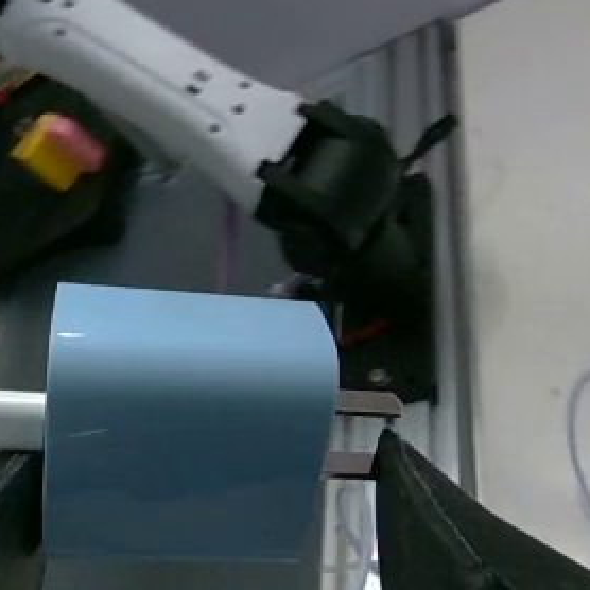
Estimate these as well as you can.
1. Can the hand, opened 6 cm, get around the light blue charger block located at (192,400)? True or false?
True.
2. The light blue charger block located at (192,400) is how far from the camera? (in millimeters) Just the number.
118
